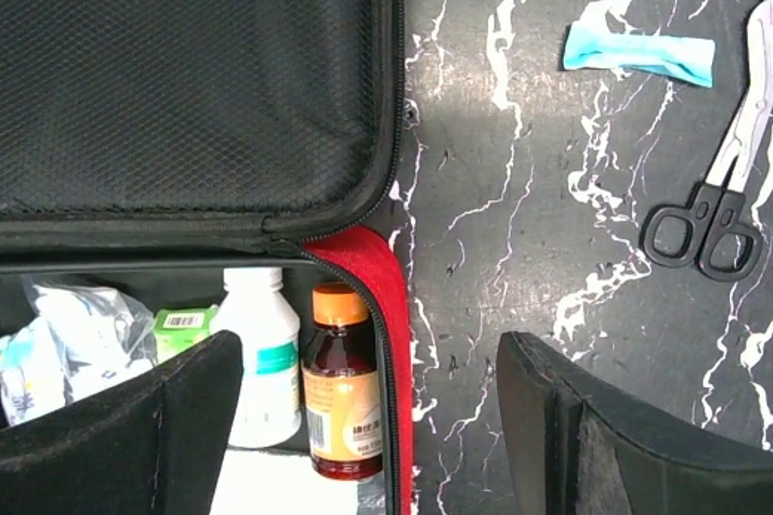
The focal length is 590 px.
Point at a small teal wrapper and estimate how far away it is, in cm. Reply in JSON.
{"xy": [681, 58], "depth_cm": 28.5}
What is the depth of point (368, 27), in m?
0.24
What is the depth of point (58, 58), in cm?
24.0
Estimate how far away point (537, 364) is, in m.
0.11
